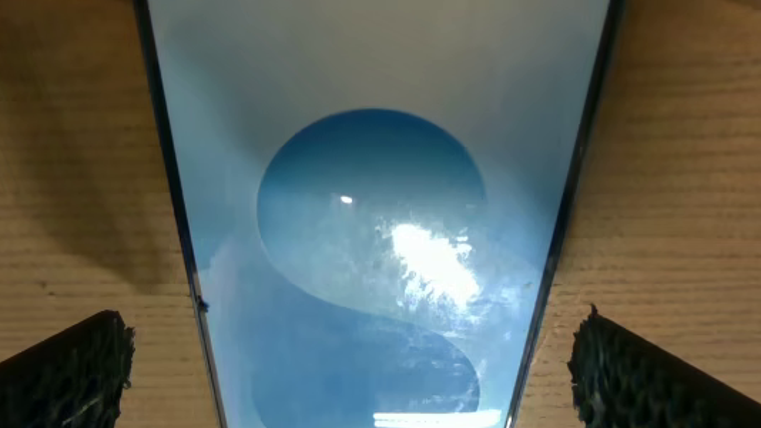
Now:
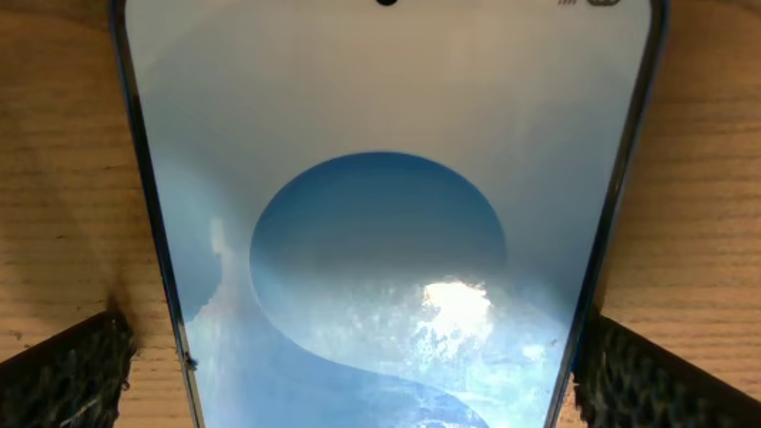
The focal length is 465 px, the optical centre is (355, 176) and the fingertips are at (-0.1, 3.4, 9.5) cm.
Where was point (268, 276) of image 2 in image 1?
[272, 225]
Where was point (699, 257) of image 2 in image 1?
[659, 209]
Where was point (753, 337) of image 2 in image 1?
[708, 283]
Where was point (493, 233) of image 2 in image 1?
[473, 183]
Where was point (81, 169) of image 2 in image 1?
[104, 128]
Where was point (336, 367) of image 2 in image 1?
[333, 308]
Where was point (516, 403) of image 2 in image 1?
[496, 341]
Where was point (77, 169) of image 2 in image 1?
[100, 128]
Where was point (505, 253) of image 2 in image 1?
[484, 202]
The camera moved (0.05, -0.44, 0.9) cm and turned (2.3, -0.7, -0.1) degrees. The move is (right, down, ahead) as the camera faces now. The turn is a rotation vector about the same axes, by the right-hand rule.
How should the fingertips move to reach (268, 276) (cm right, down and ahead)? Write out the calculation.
Same point in image 1: (272, 225)
Lens distortion: small
With the camera's turn undone = (272, 225) rotated by (-2.3, 0.7, 0.1) degrees = (277, 244)
Shift in y = 244 - 276 = -32 px
Pixels from centre = 244 - 176 = 68 px
Depth = (focal length · move down - pixels from centre · move ahead) / shift = (465 · (-0.44) - 68 · 0.9) / (-32) = (-204.6 - 61.2) / (-32) = -265.8 / (-32) = 8.3 cm
Right of the camera = (x - centre x) · depth / focal length = (268 - 355) · 8.3 / 465 = -1.6 cm
Down from the camera = (y - centre y) · depth / focal length = (276 - 176) · 8.3 / 465 = 1.8 cm
Offset = (right, down, depth) - fingertips = (-1.6, 1.8, 8.3) - (-0.1, 3.4, 9.5) = (-1.5, -1.6, -1.2) cm
Between the fingers? no
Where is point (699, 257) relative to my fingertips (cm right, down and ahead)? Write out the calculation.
Same point in image 1: (659, 209)
Lens distortion: small
With the camera's turn undone = (659, 209) rotated by (-2.3, 0.7, 0.1) degrees = (668, 229)
Shift in x = 668 - 699 = -31 px
Pixels from centre = 668 - 355 = 313 px
Depth = (focal length · move right - pixels from centre · move ahead) / shift = (465 · 0.05 - 313 · 0.9) / (-31) = (23.25 - 281.7) / (-31) = -258.45 / (-31) = 8.3 cm
Right of the camera = (x - centre x) · depth / focal length = (699 - 355) · 8.3 / 465 = 6.1 cm
Down from the camera = (y - centre y) · depth / focal length = (257 - 176) · 8.3 / 465 = 1.4 cm
Offset = (right, down, depth) - fingertips = (6.1, 1.4, 8.3) - (-0.1, 3.4, 9.5) = (6.2, -2.0, -1.2) cm
Between the fingers? no
